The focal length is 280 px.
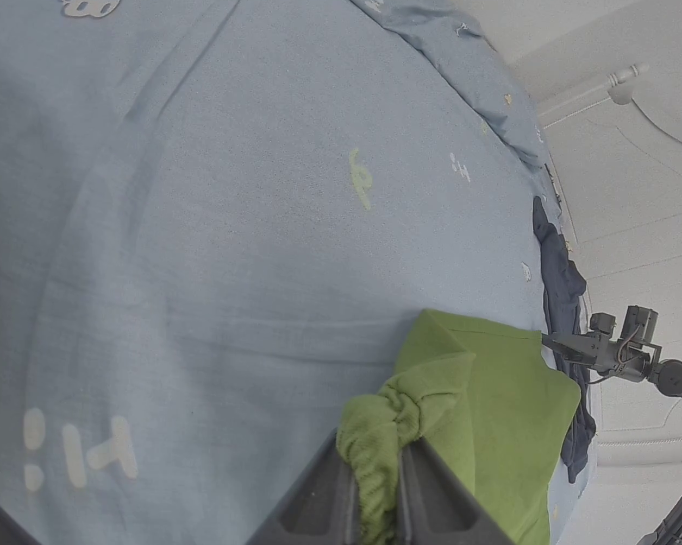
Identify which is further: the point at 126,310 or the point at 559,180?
the point at 559,180

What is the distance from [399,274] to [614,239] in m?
0.95

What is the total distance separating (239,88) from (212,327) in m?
0.15

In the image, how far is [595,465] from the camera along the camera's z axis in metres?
0.54

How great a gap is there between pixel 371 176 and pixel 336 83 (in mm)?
97

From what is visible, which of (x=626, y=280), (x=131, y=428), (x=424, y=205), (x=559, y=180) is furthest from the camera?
(x=559, y=180)

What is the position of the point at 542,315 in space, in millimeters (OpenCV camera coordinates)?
(371, 79, 439)

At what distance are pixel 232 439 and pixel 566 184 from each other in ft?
3.99

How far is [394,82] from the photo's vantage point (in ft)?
0.96

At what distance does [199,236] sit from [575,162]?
1.23 m

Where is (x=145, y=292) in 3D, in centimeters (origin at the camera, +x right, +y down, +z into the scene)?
(-8.6, 0.8, 11.1)

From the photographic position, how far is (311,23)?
0.23 metres

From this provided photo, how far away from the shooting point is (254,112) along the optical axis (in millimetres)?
167

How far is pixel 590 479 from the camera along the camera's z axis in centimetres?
50.6

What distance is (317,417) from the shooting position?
0.14 meters

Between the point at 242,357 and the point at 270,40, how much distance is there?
0.781ft

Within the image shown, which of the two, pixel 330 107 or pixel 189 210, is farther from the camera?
pixel 330 107

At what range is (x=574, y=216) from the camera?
2.596ft

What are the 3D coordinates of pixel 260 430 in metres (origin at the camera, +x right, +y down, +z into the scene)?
(-0.041, 0.076, 0.125)

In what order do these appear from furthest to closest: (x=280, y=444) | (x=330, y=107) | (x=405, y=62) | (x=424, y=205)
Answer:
(x=405, y=62) > (x=424, y=205) > (x=330, y=107) > (x=280, y=444)

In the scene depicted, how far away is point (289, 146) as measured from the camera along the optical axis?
0.18 meters

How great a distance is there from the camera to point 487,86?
0.46 m

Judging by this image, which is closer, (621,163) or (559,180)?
(621,163)
